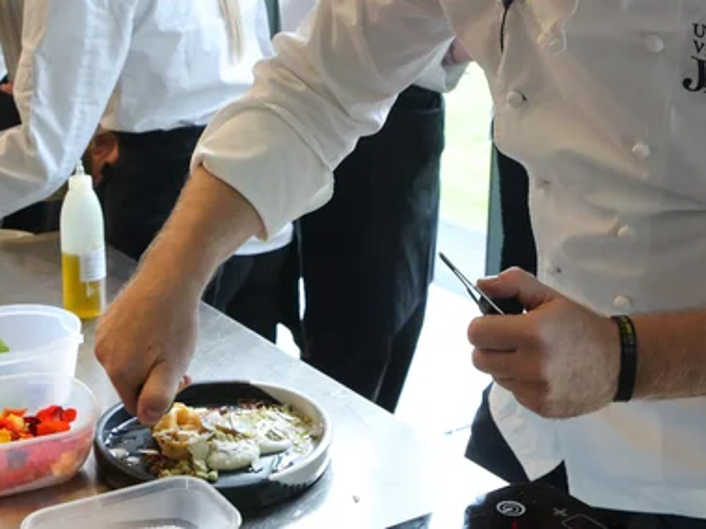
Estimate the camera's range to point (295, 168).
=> about 164 centimeters
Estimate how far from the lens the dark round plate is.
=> about 146 centimeters
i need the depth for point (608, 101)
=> about 150 centimeters
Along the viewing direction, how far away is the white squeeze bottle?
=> about 189 centimeters
